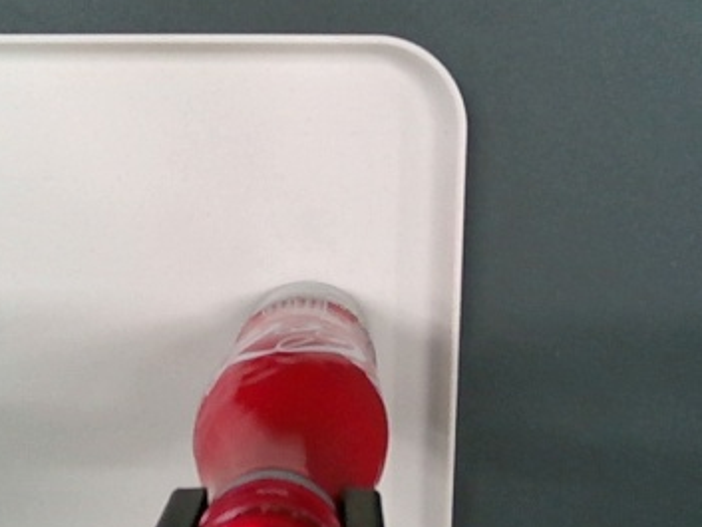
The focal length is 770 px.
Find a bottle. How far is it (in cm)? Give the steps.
Pixel: (293, 418)
Edge pixels: (200, 471), (379, 478)
Span in the image = √((379 - 200)² + (478 - 471)²) = 179 px
True span ≈ 4.3 cm
Depth = focal length · true span / span in the image = 770 · 4.3 / 179 = 18.5 cm
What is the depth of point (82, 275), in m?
0.314
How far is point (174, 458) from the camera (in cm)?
32.5
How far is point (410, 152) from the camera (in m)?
0.304
